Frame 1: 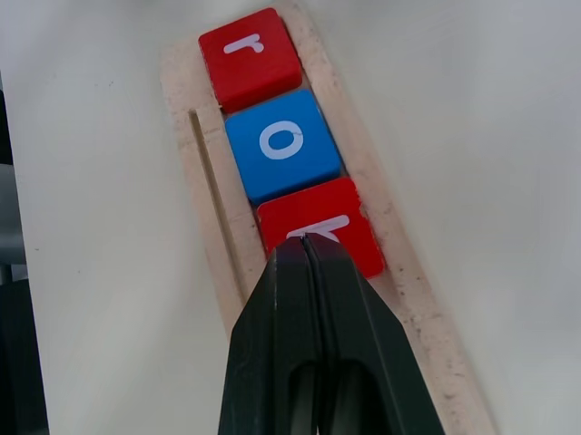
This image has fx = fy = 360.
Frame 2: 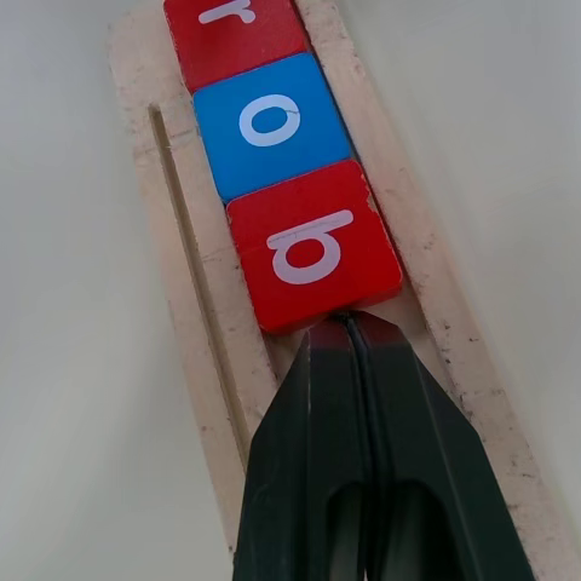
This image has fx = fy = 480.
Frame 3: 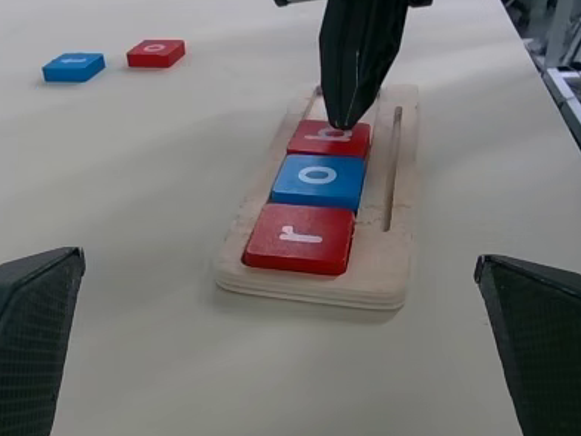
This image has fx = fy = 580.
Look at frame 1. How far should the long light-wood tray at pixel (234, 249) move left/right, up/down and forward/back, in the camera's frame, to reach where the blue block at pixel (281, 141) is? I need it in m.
0.015 meters to the right, 0.036 meters up and 0.003 meters forward.
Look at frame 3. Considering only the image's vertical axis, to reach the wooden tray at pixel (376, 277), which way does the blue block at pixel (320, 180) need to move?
Down.
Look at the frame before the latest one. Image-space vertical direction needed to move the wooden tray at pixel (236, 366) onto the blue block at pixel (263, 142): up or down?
Up.
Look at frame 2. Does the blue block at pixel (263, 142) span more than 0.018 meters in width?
Yes.
